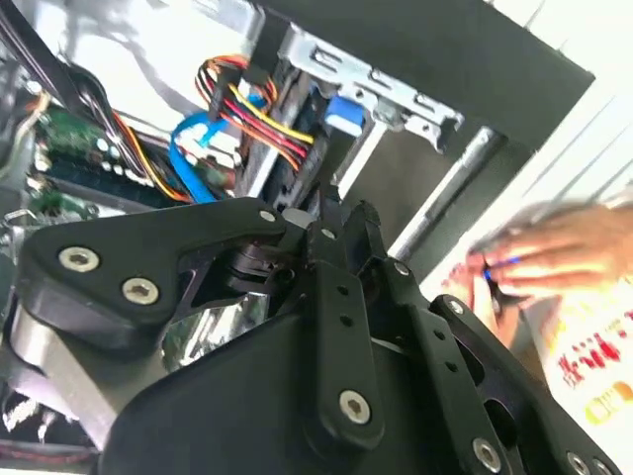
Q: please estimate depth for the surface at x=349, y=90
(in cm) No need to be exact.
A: Around 16 centimetres.
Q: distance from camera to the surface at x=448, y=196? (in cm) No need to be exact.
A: Estimated at 19 centimetres.
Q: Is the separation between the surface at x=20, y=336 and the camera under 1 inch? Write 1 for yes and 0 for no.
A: 0
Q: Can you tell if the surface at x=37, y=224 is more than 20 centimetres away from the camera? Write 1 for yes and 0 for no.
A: 1
